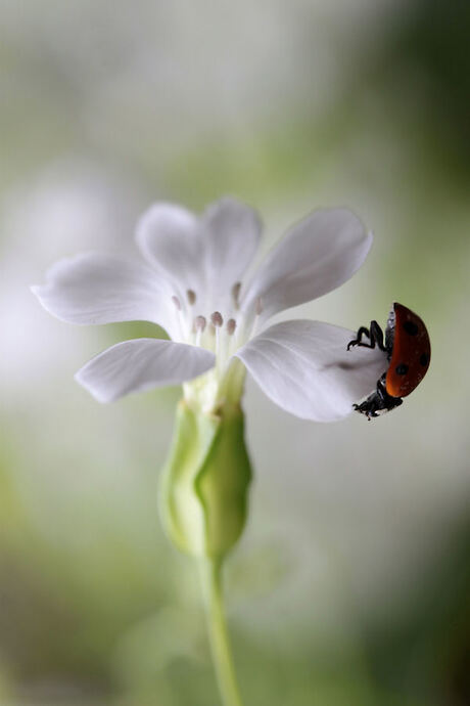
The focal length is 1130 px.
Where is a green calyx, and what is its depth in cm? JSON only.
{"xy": [205, 481], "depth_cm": 8.0}
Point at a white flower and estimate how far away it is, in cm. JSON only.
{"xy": [223, 309], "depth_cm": 8.7}
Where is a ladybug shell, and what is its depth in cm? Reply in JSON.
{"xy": [407, 352], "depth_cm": 7.5}
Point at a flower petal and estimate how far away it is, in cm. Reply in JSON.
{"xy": [313, 367], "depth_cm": 7.3}
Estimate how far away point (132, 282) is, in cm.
8.4
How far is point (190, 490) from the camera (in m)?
0.08
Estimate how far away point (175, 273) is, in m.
0.09
